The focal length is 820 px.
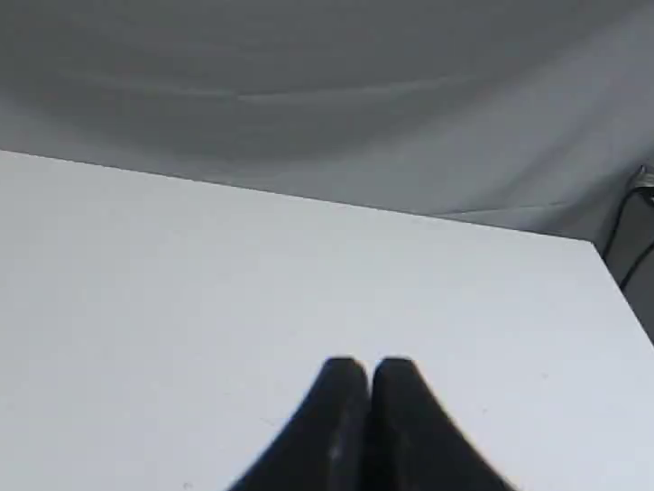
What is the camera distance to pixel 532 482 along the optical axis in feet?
1.426

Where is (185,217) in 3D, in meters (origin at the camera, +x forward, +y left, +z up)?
(0.631, 0.107, 0.021)

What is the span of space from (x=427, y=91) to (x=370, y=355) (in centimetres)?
66.3

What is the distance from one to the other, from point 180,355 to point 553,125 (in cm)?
88.6

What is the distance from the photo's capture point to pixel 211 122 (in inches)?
41.66

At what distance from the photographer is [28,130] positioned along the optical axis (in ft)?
3.343

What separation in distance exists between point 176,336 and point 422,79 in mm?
686

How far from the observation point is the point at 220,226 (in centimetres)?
62.8

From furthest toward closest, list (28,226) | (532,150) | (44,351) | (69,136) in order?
1. (532,150)
2. (69,136)
3. (28,226)
4. (44,351)

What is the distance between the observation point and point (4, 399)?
0.427 m

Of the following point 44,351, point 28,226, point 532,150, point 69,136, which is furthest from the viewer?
point 532,150

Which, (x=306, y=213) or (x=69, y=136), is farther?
(x=69, y=136)

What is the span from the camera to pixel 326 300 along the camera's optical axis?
55.9 centimetres

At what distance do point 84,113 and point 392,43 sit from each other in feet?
1.282

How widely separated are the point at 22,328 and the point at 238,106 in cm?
61.5

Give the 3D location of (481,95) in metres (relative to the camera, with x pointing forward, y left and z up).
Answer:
(1.138, -0.216, 0.211)

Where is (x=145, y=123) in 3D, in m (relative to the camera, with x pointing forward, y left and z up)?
(1.040, 0.227, 0.153)

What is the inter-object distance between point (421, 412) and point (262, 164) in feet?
3.385

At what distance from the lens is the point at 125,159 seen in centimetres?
107.1

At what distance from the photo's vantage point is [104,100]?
1011mm

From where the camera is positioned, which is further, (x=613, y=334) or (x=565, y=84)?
(x=565, y=84)

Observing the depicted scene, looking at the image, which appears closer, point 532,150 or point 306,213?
point 306,213

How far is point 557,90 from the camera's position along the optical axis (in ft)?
3.859
